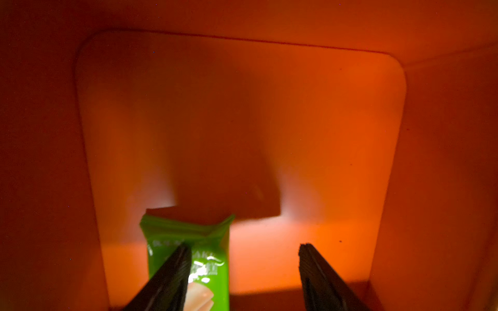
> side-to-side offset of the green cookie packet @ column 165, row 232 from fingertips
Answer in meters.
left: 0.045
